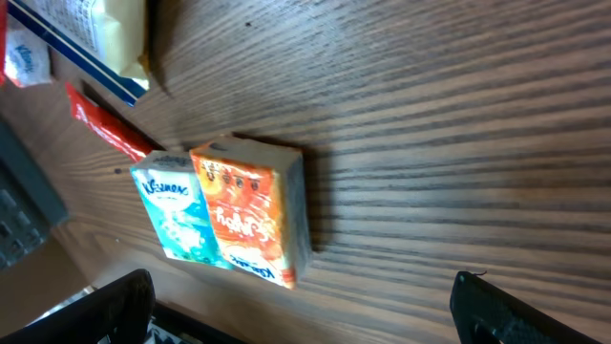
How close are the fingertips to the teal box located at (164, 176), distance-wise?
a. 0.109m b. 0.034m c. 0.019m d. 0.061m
a
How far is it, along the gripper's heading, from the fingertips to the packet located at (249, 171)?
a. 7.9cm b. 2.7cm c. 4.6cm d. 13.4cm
c
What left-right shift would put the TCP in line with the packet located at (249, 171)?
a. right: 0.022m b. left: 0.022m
b
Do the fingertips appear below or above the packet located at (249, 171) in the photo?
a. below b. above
a
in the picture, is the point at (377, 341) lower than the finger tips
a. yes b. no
a
